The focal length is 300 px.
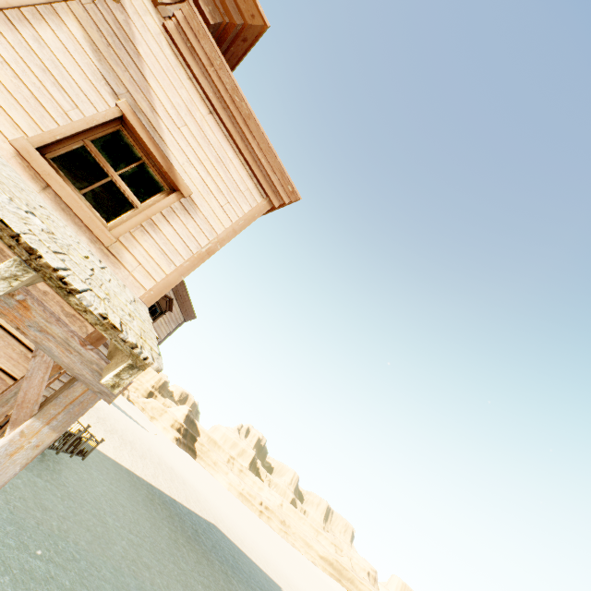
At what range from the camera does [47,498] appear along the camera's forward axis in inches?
316

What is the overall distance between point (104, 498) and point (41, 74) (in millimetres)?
13445

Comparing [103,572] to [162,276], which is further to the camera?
[103,572]

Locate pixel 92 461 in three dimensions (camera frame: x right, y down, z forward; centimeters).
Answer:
(-947, 774, 1380)

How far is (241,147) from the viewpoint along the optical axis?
15.3 feet

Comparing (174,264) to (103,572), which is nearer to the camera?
(174,264)

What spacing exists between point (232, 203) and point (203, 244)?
837 millimetres

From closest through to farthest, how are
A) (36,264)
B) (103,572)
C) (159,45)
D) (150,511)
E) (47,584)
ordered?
(36,264) → (159,45) → (47,584) → (103,572) → (150,511)

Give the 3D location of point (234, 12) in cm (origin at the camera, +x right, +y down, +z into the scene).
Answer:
(-90, -414, 432)

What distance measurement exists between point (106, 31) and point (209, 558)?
64.0ft

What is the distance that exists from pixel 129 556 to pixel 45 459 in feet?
14.5

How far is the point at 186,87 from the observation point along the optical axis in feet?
13.8

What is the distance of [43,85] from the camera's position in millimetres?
3170

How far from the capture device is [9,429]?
153 cm

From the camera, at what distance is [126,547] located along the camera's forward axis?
9.05 meters

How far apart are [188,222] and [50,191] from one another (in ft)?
4.91

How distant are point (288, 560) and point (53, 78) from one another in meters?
56.5

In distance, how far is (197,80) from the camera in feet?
14.0

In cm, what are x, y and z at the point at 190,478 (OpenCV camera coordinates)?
(-1366, 2388, 3850)

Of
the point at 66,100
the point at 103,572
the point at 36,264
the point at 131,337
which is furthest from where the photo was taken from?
the point at 103,572

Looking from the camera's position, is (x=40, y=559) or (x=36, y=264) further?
(x=40, y=559)

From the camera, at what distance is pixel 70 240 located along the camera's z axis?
99.5 inches

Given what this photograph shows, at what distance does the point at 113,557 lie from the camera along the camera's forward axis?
7.95m
